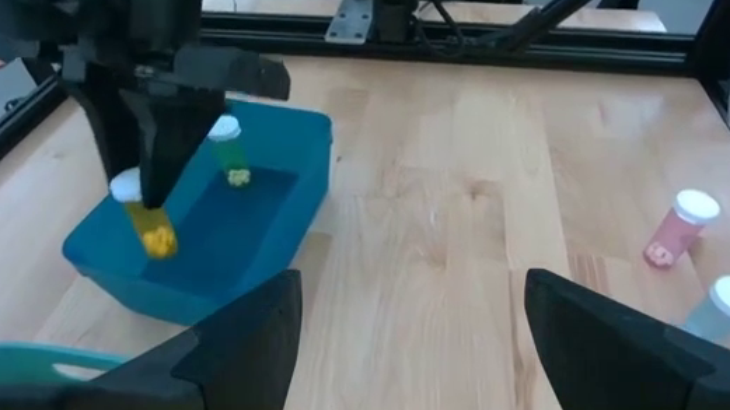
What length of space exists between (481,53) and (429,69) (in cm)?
6.4

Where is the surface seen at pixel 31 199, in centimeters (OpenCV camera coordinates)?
(-30.1, -0.5, 41.3)

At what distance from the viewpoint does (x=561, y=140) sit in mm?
445

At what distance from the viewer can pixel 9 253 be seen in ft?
1.212

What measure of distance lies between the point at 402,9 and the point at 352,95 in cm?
12.7

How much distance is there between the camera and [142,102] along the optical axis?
0.242 metres

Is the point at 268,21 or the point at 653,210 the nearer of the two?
the point at 653,210

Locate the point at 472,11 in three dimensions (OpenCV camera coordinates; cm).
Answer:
(15.3, -27.3, 64.0)

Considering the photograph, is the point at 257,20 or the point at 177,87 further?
the point at 257,20

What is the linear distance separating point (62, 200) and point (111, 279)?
0.181 metres

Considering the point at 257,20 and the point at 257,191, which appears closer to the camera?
the point at 257,191

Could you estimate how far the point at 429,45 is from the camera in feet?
1.789

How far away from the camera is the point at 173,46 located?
24.8 cm

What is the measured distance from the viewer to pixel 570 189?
0.398 metres

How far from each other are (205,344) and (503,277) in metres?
0.298

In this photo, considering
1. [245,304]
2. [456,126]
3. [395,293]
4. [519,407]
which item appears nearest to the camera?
[245,304]

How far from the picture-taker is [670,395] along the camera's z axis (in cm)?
6.0

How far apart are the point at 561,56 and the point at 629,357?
532mm

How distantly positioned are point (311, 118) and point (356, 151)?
0.264 ft

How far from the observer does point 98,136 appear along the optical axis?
0.279 meters

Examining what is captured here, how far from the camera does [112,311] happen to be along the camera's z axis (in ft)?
1.078

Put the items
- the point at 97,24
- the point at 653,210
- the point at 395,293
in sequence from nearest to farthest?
the point at 97,24 < the point at 395,293 < the point at 653,210

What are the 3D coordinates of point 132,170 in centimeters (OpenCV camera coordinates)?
(-14.7, -2.2, 28.9)
